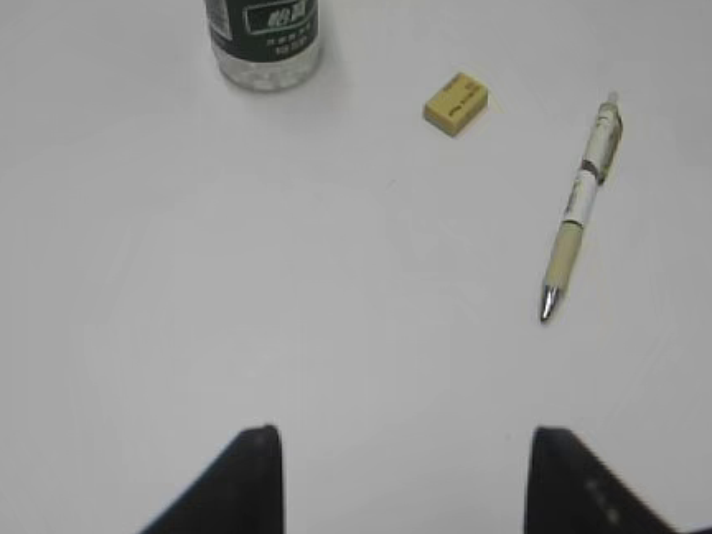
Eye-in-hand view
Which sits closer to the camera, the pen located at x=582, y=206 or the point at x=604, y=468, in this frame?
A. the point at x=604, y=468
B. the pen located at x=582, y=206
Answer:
A
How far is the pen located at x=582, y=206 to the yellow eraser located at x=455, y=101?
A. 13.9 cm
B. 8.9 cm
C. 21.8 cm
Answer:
B
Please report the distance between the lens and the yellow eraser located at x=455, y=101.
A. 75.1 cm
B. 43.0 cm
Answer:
B
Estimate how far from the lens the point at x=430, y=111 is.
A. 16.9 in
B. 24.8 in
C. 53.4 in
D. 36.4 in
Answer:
A
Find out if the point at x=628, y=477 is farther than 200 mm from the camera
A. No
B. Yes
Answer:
B
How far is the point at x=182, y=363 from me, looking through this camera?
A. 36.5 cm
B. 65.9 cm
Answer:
A
